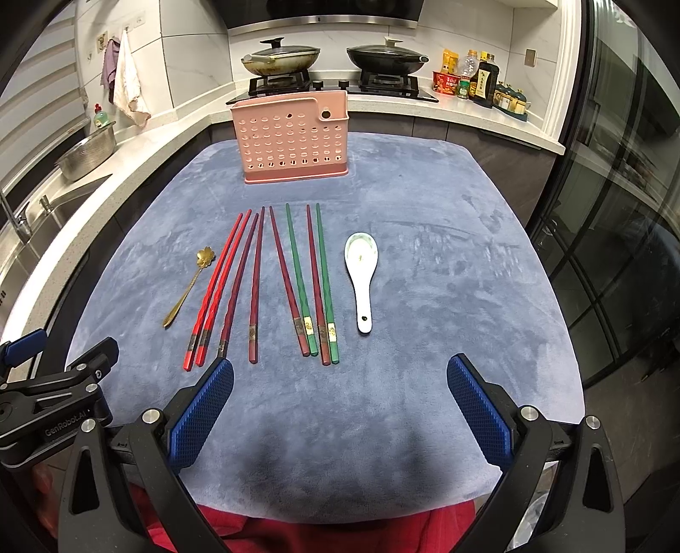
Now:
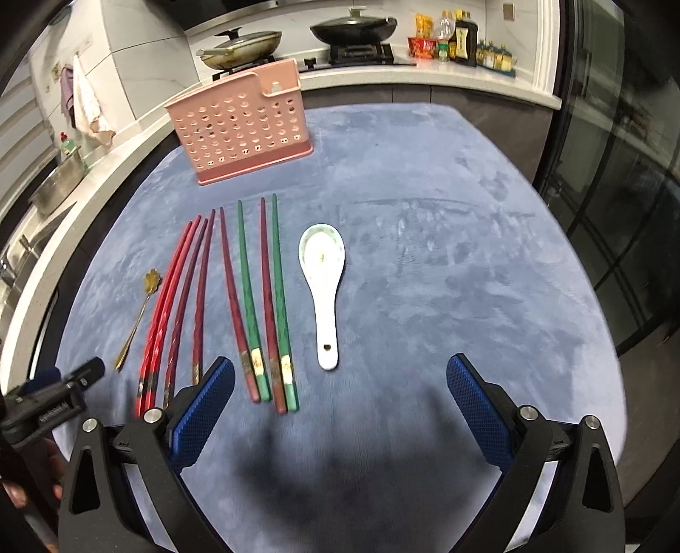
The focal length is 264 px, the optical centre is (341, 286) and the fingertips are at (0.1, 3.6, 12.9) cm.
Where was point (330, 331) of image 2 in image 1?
[366, 308]
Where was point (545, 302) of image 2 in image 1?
[519, 310]
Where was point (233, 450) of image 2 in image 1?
[282, 392]
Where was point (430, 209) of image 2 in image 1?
[439, 234]
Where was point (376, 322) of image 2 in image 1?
[397, 307]
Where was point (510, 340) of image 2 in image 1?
[490, 331]
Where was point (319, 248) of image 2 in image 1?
[358, 250]
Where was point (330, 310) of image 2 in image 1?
[366, 294]
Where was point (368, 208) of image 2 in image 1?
[393, 227]
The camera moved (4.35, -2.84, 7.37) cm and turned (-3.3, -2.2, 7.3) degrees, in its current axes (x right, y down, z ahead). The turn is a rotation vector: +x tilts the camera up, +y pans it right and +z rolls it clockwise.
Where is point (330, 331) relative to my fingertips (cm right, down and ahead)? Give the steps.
In image 1: (366, 308)
Lens distortion: small
Without the rotation = (366, 308) rotated by (3.3, 2.2, -7.3) degrees = (378, 289)
Parallax in x = 378 − 330 = 48 px
Pixels from centre = 378 − 341 = 37 px
Depth = (focal length × move right − pixels from centre × move ahead) ÷ parallax = (264 × 4.35 − 37 × 7.37) ÷ 48 = (1148.4 − 272.69) ÷ 48 = 875.71 ÷ 48 = 18.2 cm
Right of the camera = (x − centre x) × depth ÷ focal length = (330 − 341) × 18.2 ÷ 264 = -0.8 cm
Down from the camera = (y − centre y) × depth ÷ focal length = (331 − 286) × 18.2 ÷ 264 = 3.1 cm
From the fingertips = (right, down, depth) − fingertips = (-0.8, 3.1, 18.2) − (0.1, 3.6, 12.9) = (-0.9, -0.5, 5.3) cm
If I closed now, would that point be between the fingertips? no
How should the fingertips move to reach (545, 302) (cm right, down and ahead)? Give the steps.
In image 1: (519, 310)
Lens distortion: too large to triangulate
Depth ≈ 18.1 cm
Right of the camera ≈ 18.0 cm
Down from the camera ≈ 1.4 cm
From the fingertips = (right, down, depth) − fingertips = (18.0, 1.4, 18.1) − (0.1, 3.6, 12.9) = (17.9, -2.2, 5.2) cm
If I closed now, would that point be between the fingertips? no
